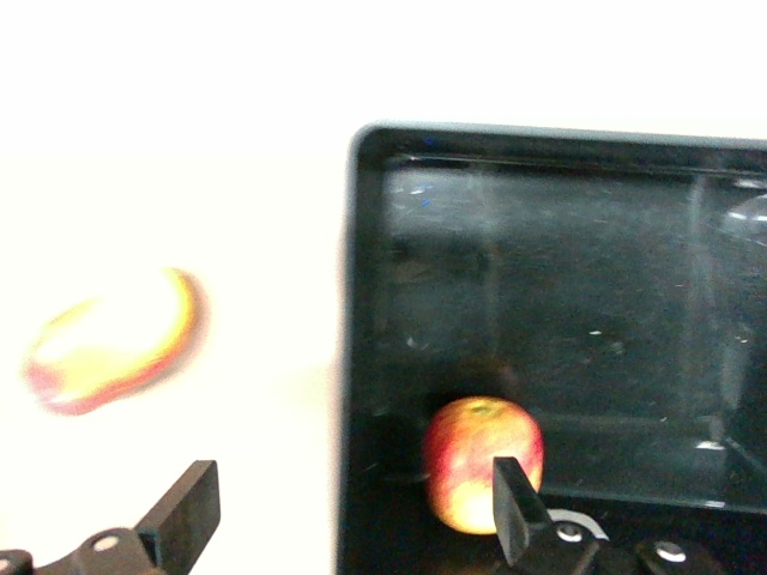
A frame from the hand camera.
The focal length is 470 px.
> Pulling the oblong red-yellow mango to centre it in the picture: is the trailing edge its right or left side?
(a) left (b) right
(a) left
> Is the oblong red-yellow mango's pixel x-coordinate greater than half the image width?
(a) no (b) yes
(a) no
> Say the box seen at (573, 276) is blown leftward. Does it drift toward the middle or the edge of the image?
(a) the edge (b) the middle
(b) the middle
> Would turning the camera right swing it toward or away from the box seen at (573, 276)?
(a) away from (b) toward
(b) toward
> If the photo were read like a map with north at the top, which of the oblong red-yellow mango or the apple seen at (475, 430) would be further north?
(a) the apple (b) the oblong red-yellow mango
(b) the oblong red-yellow mango
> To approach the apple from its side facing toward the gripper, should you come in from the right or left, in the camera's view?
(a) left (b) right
(a) left
